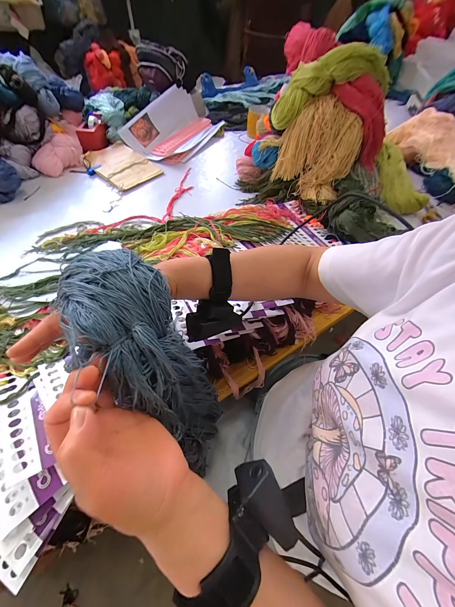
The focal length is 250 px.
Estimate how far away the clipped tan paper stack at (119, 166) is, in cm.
76.0
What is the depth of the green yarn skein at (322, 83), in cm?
62.1
